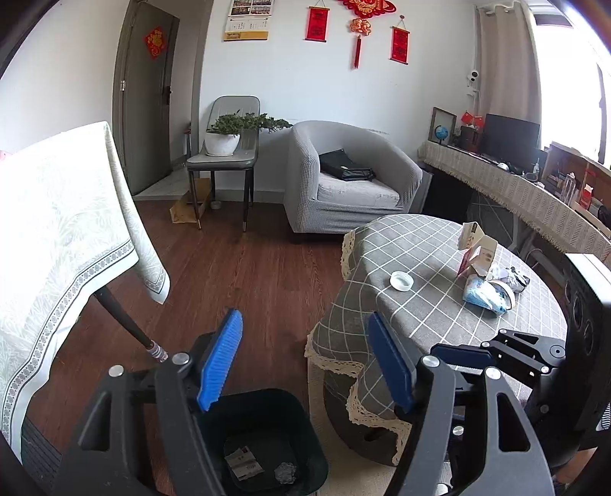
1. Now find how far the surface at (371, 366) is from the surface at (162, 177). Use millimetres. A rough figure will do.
Around 2781 millimetres
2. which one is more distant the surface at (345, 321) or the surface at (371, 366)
The surface at (345, 321)
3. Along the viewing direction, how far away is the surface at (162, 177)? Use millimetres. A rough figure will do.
Around 2225 millimetres
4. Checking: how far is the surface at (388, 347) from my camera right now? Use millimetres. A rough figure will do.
Around 92 millimetres
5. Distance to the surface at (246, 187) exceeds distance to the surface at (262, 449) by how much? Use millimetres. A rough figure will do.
Around 825 millimetres
